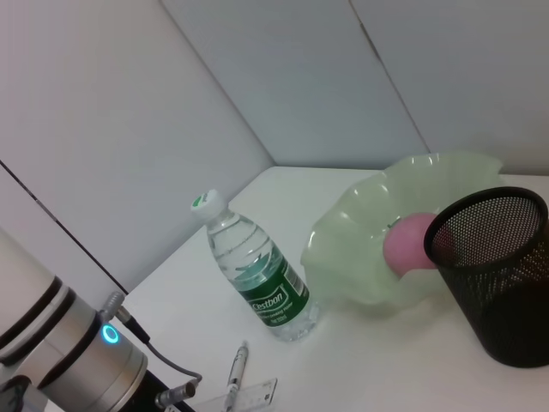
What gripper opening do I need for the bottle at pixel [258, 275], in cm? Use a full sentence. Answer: The width across the bottle at pixel [258, 275] works out to 5.9 cm.
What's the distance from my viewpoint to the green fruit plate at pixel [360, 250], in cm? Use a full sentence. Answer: Measured from the camera, the green fruit plate at pixel [360, 250] is 57.9 cm away.
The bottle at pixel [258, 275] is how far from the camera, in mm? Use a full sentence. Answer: From the lens, the bottle at pixel [258, 275] is about 503 mm away.
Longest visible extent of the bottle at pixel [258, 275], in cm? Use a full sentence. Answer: The maximum extent of the bottle at pixel [258, 275] is roughly 18.1 cm.
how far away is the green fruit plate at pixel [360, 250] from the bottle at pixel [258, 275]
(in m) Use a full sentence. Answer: The distance separating the bottle at pixel [258, 275] and the green fruit plate at pixel [360, 250] is roughly 0.136 m.
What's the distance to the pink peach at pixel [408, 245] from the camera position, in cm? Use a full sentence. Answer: The pink peach at pixel [408, 245] has a depth from the camera of 47.6 cm.
